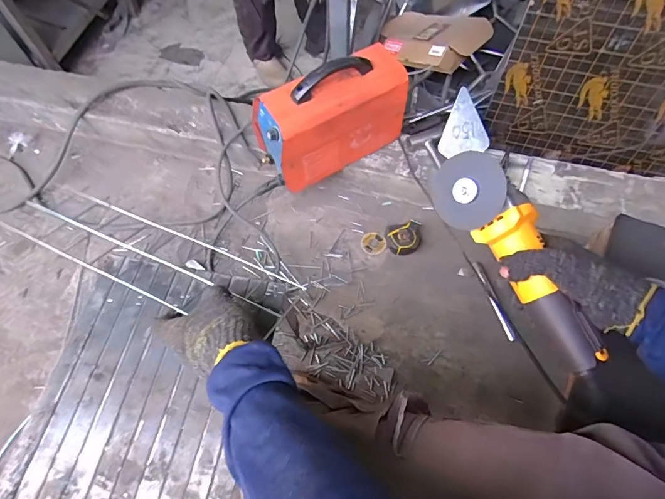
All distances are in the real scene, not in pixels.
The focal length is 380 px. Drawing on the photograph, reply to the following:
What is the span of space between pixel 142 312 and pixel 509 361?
0.74 m

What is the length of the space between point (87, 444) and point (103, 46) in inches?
75.47

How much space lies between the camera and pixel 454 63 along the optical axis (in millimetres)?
1232

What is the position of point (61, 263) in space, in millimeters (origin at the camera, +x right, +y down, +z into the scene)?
(-692, 36, 972)

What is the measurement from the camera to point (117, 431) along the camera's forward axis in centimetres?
43.4

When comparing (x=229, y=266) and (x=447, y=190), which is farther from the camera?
(x=229, y=266)

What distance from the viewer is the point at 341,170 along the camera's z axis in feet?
3.19

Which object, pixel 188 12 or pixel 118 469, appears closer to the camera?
pixel 118 469

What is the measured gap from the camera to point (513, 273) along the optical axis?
1.413ft

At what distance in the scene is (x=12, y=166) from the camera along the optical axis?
1.11 metres

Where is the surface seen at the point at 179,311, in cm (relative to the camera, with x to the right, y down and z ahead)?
(-18.1, 7.3, 45.1)

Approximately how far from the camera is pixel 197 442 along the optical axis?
430 millimetres

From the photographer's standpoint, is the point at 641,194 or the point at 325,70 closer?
the point at 325,70

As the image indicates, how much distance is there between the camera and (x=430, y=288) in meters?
0.91

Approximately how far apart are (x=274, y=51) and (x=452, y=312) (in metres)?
1.30

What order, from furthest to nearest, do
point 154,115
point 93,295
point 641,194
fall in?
point 154,115
point 641,194
point 93,295

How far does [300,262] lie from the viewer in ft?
3.15

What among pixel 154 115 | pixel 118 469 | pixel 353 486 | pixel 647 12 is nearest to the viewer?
pixel 353 486

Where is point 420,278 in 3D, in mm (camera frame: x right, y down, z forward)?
(214, 69, 926)

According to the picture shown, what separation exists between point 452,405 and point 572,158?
723mm

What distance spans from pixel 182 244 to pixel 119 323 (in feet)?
1.67

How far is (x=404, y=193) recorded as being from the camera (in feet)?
3.24

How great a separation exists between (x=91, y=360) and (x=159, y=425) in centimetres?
12.1
